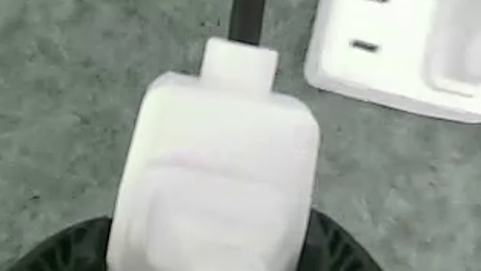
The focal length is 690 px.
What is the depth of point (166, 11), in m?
0.18
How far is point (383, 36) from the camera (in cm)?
16.1
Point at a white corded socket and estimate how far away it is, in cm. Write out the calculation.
Location: (212, 162)
Edges: (117, 200), (302, 238)
Apparent size = √((302 - 117)² + (238 - 200)²) = 189 px
Real size ≈ 3.2 cm
Distance = focal length × real size / apparent size = 690 × 3.2 / 189 = 11.7 cm
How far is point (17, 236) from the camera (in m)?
0.17
